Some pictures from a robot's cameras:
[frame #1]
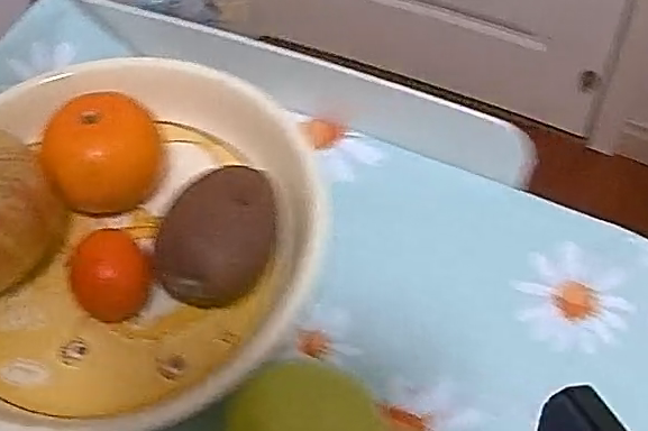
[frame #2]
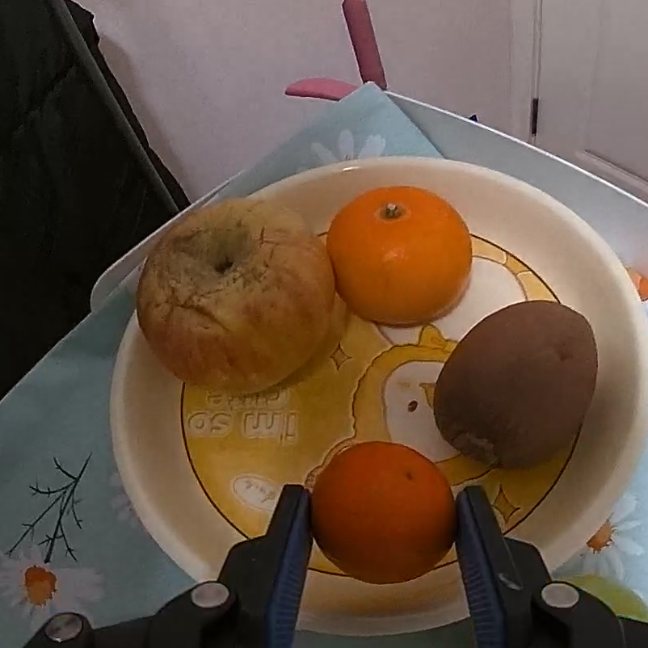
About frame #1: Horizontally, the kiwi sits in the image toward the left.
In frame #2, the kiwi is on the right.
